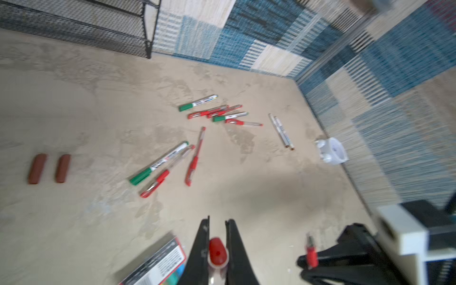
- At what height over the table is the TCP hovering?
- roughly 9.6 in
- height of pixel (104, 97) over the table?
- roughly 0.0 in
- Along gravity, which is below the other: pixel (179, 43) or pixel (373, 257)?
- pixel (179, 43)
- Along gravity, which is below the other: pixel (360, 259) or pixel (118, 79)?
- pixel (118, 79)
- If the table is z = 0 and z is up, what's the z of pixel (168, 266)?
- roughly 0.7 in
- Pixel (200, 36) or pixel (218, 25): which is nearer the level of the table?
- pixel (200, 36)
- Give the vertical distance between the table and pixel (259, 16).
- roughly 6.6 in
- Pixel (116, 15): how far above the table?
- roughly 3.1 in
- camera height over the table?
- roughly 13.3 in
